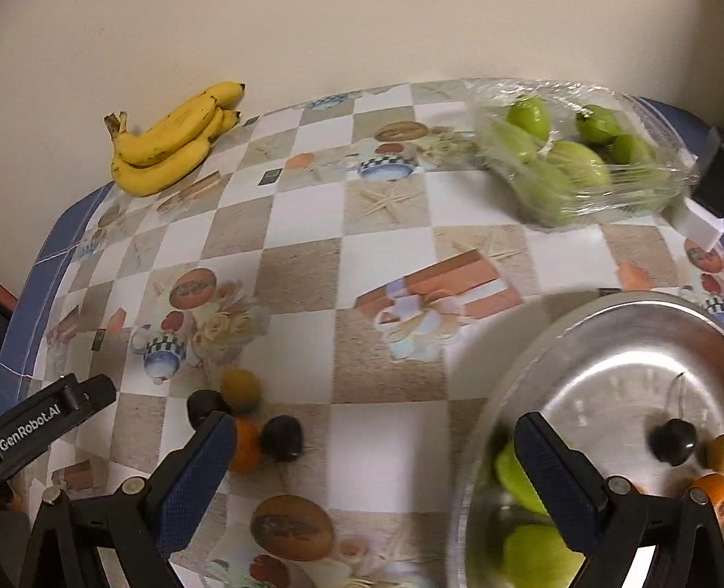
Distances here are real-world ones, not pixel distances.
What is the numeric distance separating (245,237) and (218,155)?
7.11 inches

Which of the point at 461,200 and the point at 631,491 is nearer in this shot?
the point at 631,491

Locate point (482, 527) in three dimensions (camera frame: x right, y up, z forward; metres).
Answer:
(0.055, -0.107, 0.118)

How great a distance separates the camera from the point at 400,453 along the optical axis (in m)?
0.161

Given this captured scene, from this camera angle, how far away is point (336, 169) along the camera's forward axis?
0.286 meters

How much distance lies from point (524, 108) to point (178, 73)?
0.428 m

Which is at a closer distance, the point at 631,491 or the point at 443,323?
the point at 631,491

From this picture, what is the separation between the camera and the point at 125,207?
0.381 metres

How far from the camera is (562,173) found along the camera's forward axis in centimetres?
18.7

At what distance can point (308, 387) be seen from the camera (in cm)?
19.1

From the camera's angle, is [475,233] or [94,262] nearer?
[475,233]

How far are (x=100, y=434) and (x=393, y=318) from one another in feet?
0.887

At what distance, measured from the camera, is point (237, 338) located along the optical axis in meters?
0.219

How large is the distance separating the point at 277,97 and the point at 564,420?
46.5 cm

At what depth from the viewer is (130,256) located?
1.013 feet

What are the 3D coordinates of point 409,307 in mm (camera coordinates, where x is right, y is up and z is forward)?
(29, -8, 202)

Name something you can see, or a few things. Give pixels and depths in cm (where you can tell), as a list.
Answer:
- dark fruit (672, 441)
- steel plate (620, 327): 14.4 cm

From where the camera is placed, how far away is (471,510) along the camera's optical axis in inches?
4.50
